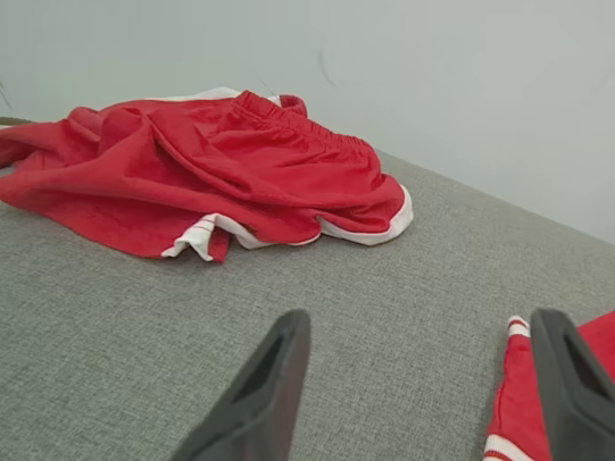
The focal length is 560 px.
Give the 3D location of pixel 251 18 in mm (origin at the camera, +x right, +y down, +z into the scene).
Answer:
(-61, -243, 674)

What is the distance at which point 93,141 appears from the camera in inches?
13.39

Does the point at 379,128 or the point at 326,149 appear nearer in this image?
the point at 326,149

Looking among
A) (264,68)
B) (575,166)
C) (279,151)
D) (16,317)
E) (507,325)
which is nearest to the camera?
(16,317)

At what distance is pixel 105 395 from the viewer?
0.214 meters

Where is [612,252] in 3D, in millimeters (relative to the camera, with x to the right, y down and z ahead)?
(235, 16, 401)

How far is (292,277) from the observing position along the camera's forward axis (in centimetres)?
28.3

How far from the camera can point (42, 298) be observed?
0.831 ft

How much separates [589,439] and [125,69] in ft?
2.533

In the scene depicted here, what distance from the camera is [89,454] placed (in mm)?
196

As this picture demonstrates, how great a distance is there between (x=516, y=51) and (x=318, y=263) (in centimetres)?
41.0

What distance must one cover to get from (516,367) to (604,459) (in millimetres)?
180

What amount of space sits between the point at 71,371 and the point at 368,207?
0.168 meters

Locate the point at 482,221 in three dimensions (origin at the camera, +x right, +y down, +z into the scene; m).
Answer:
(0.126, -0.007, 0.392)

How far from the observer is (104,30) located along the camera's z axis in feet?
2.463

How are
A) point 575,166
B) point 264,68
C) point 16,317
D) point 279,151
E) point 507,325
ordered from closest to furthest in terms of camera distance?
point 16,317 → point 507,325 → point 279,151 → point 575,166 → point 264,68

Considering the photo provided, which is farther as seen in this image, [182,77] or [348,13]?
[182,77]

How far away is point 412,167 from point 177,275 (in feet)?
0.841

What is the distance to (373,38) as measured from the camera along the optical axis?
0.629 m

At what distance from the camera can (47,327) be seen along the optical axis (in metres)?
0.239

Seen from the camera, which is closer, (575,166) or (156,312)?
(156,312)

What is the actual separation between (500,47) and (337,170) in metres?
0.335

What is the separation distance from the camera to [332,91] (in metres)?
0.666
